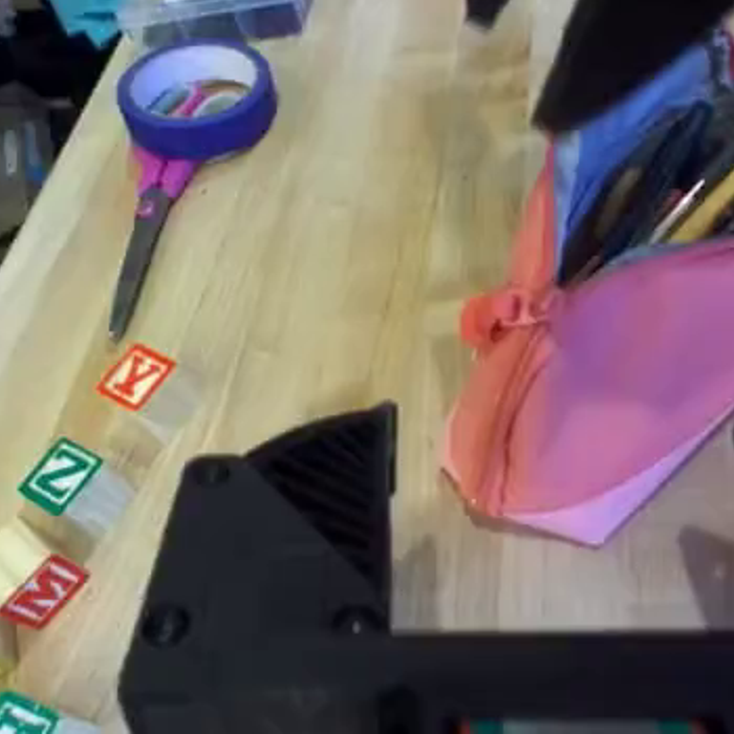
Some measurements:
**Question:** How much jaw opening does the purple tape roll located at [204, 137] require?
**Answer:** Just about 3.7 inches.

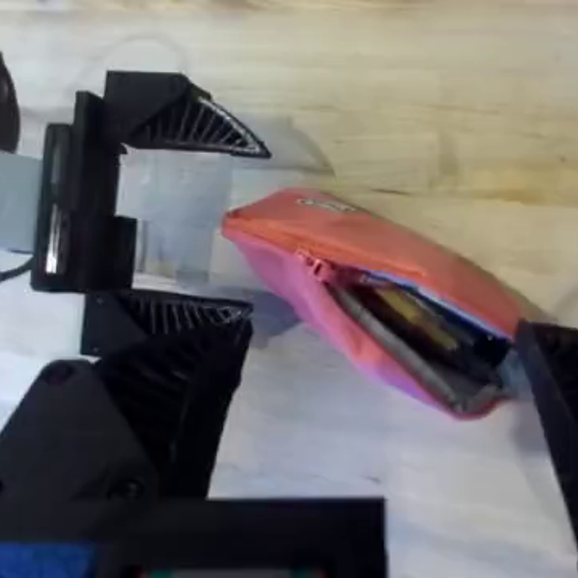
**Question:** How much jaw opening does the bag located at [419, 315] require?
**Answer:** Just about 3.5 inches.

